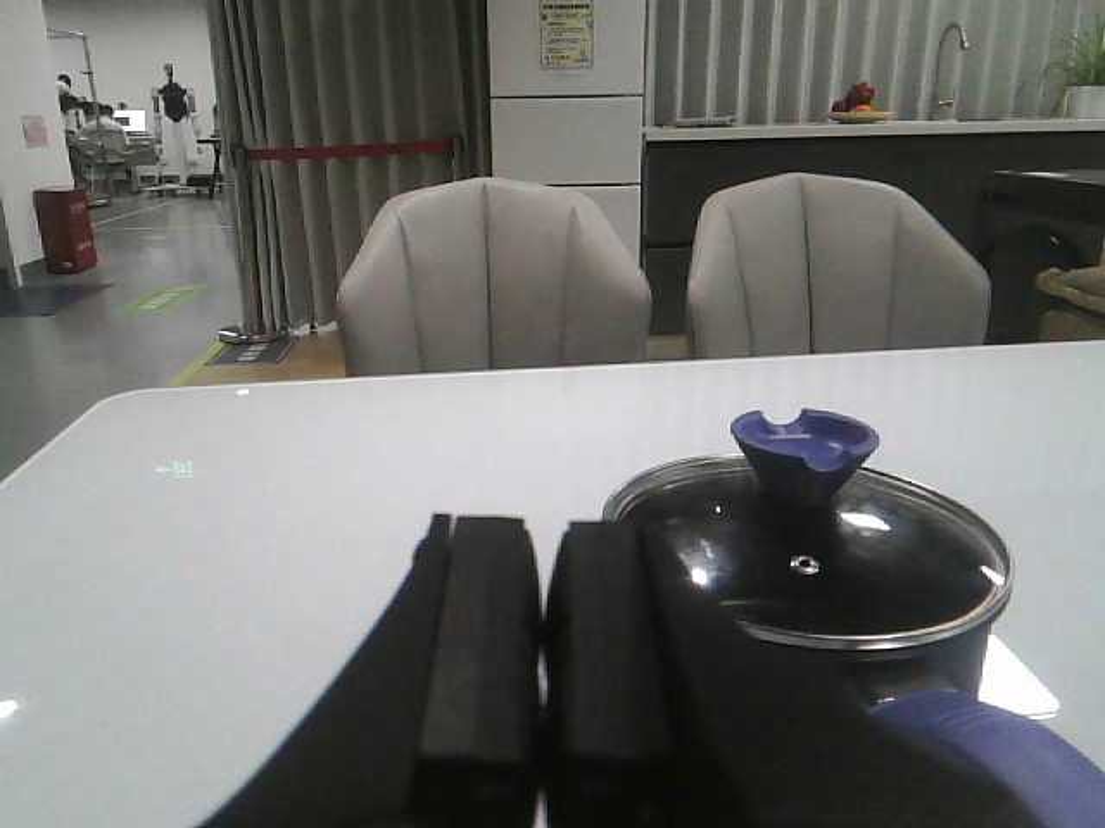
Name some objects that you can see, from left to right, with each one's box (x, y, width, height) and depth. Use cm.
1. beige chair: [338, 178, 313, 198]; 140.6 cm
2. black cooking pot: [604, 409, 501, 416]; 33.0 cm
3. beige chair: [687, 174, 302, 183]; 141.2 cm

